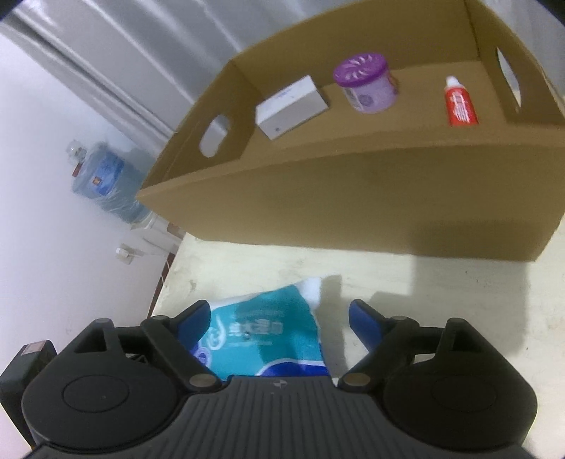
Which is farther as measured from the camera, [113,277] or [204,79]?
[113,277]

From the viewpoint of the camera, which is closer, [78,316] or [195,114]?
[195,114]

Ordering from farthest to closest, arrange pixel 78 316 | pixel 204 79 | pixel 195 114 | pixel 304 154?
pixel 78 316 > pixel 204 79 > pixel 195 114 > pixel 304 154

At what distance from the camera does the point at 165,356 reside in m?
0.065

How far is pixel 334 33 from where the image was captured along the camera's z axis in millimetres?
275

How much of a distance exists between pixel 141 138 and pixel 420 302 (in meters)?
1.101

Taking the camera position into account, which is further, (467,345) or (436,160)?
(436,160)

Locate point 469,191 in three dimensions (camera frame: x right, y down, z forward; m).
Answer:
(0.095, -0.026, 0.104)

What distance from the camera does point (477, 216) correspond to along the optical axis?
0.118 m

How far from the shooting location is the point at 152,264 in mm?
1454

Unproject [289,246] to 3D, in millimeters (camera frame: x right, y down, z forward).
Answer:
(11, 4, 282)

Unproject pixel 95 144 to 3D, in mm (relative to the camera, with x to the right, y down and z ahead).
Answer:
(-909, -484, 993)

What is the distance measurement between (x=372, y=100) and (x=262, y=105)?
0.187m

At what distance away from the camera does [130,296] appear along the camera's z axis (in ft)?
4.438

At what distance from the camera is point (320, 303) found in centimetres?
23.6

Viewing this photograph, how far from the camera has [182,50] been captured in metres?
0.506

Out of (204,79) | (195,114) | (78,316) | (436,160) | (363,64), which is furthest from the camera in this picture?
(78,316)

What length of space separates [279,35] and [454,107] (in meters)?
0.282

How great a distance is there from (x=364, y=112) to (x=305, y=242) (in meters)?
0.188

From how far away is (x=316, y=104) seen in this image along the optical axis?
337 millimetres

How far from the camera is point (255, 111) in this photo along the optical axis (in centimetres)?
43.9

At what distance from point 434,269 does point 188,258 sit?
33.8 centimetres

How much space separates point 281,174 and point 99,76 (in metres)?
0.893
